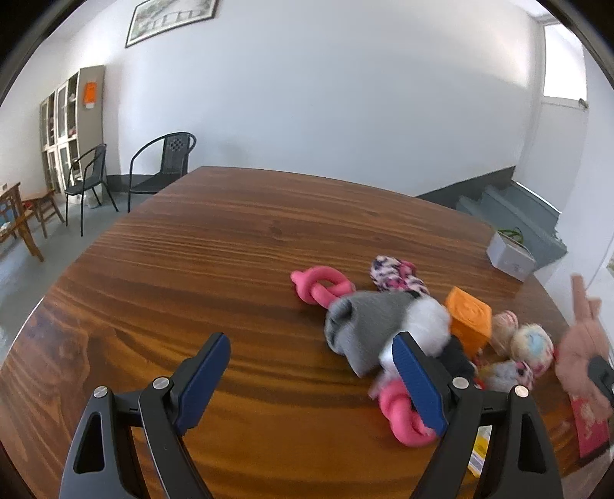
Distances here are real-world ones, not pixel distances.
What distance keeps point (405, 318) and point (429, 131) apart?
1851 millimetres

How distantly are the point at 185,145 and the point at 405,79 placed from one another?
170.4cm

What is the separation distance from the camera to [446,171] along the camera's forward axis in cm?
157.6

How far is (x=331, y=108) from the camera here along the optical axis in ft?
4.662

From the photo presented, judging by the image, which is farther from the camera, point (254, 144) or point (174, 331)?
point (254, 144)

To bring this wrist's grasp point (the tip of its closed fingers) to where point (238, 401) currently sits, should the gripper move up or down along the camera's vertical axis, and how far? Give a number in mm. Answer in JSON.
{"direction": "down", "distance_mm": 66}

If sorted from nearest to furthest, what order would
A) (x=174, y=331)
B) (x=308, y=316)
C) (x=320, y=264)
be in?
1. (x=174, y=331)
2. (x=308, y=316)
3. (x=320, y=264)

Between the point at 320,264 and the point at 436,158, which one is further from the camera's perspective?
the point at 436,158

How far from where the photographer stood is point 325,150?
1632mm

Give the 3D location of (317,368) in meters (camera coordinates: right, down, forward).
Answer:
(0.006, 0.084, 0.190)

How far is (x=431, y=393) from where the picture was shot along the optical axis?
6.9cm

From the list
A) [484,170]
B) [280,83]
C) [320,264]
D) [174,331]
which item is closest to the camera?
[174,331]

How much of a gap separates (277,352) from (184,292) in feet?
0.403

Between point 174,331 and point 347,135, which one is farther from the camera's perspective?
point 347,135

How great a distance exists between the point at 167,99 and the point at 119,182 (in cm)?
107.1

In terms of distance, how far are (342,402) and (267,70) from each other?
6.380 ft

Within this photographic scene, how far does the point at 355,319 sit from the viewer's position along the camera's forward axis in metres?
0.170

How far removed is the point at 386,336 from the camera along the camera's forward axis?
168 mm

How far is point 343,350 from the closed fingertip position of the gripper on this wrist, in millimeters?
57

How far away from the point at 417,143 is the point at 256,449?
6.396ft

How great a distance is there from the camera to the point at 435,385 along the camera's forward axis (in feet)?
0.228

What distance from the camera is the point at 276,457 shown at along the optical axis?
0.125 m

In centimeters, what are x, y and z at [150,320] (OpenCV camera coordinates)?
(-15.9, 5.0, 19.2)

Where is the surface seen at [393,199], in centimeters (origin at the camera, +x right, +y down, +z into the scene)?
(21.3, -18.2, 56.0)

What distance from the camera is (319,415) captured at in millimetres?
156

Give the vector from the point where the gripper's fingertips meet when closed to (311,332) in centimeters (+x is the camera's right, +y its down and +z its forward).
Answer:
(0.2, 2.4, 8.8)

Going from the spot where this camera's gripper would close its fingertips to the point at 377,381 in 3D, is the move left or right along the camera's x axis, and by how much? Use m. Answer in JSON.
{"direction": "right", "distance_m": 0.056}
